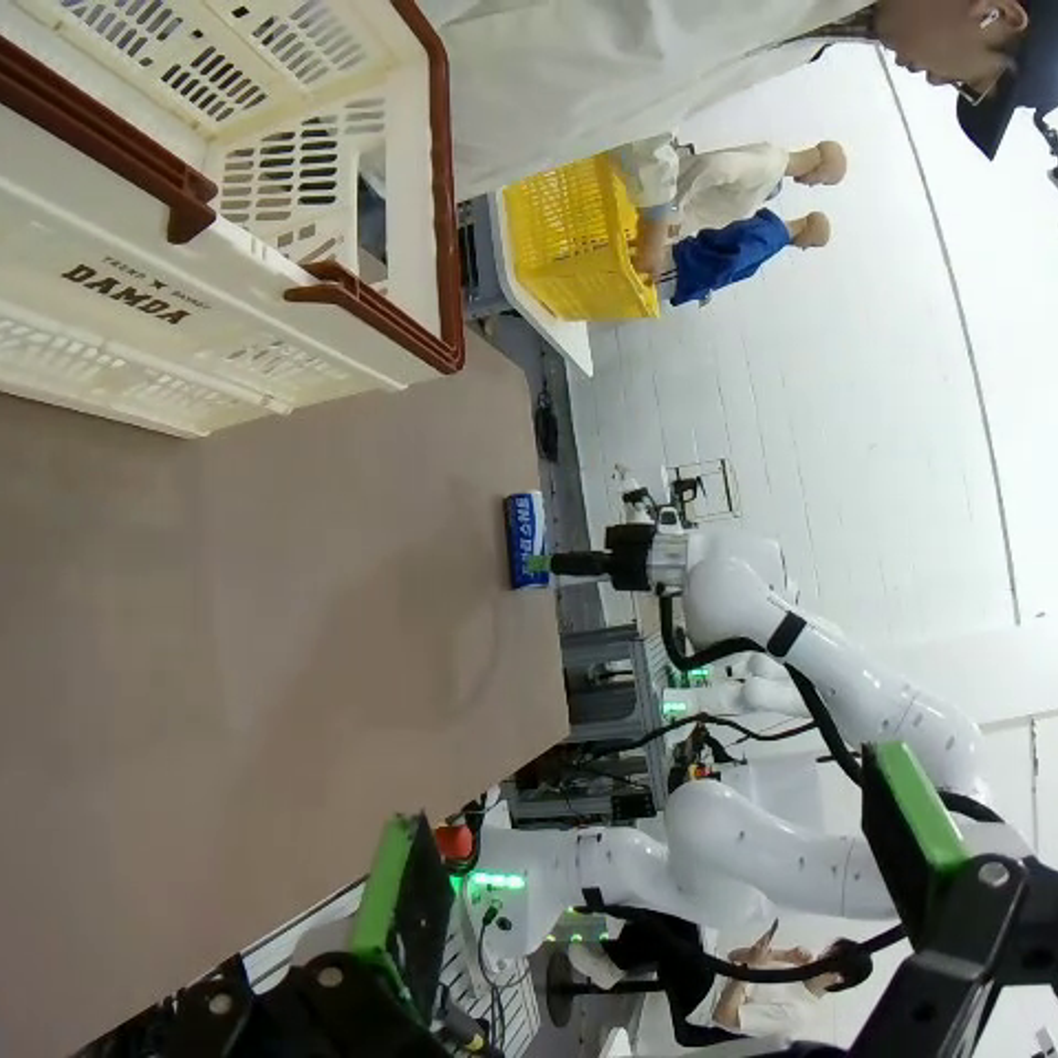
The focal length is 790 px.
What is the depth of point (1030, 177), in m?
4.216
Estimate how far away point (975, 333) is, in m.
4.351
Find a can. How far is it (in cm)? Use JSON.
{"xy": [525, 541], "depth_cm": 109.2}
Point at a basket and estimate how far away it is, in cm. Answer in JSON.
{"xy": [124, 309], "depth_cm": 28.7}
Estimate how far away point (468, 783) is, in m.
0.854
